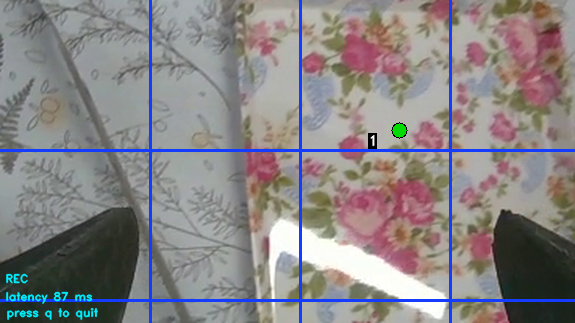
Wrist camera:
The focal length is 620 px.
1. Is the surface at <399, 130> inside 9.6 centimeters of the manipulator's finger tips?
no
